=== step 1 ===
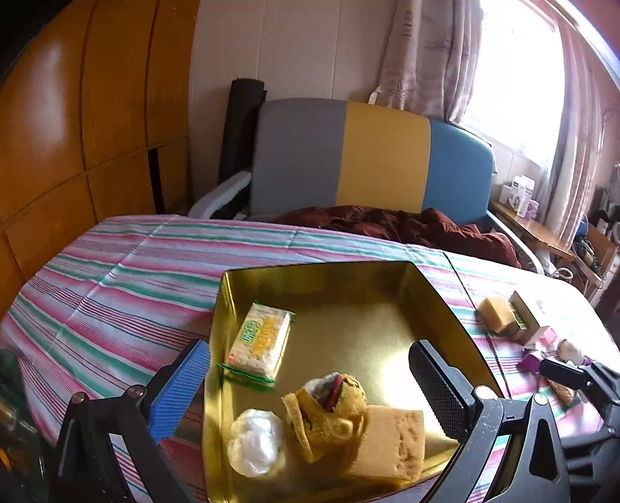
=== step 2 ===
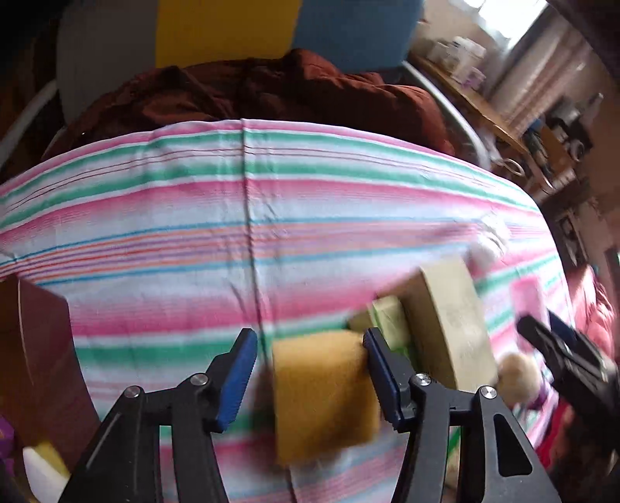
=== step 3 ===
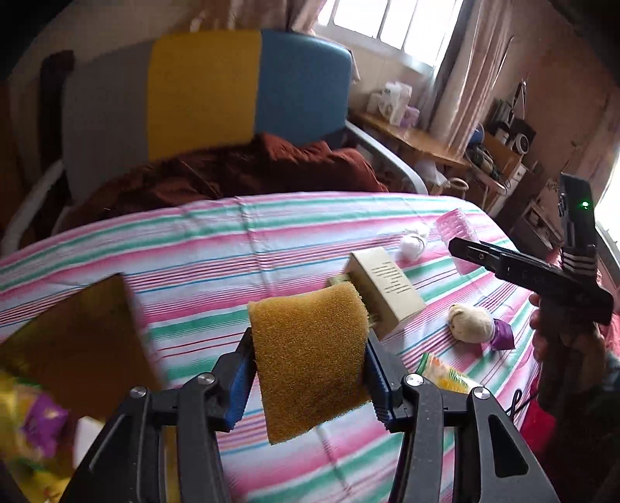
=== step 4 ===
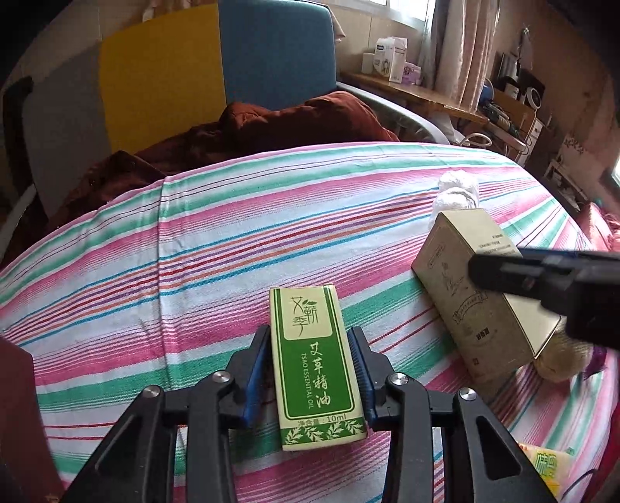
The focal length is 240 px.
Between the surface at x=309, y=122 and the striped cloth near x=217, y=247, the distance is 261 millimeters.
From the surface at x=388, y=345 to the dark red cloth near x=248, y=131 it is 422 millimeters.
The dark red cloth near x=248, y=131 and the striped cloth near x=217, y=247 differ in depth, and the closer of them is the striped cloth.
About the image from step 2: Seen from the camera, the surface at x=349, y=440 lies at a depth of 93 millimeters.
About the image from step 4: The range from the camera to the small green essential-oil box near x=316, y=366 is 86 millimeters.
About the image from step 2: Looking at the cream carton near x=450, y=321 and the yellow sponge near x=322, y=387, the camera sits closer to the yellow sponge.
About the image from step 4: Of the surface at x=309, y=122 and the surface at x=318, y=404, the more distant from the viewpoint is the surface at x=309, y=122.
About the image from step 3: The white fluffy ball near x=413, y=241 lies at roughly 342 millimeters from the camera.
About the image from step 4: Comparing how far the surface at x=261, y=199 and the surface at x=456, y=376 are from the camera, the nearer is the surface at x=456, y=376.
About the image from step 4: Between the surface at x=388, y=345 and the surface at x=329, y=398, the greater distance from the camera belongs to the surface at x=388, y=345.
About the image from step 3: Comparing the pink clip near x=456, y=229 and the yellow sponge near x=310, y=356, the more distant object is the pink clip.
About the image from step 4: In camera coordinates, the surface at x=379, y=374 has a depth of 80 millimeters.
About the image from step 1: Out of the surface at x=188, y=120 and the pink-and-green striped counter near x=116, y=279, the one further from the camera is the surface at x=188, y=120.
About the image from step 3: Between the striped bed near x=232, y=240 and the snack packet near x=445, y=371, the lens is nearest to the snack packet.
